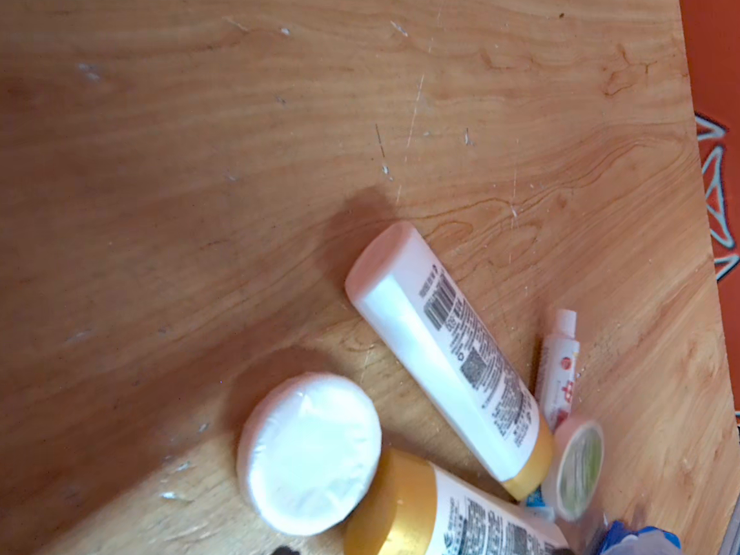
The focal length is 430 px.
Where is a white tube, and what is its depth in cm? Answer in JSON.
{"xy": [402, 289], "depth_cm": 13.9}
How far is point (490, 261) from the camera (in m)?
0.207
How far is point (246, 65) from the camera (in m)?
0.131
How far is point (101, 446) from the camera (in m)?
0.106
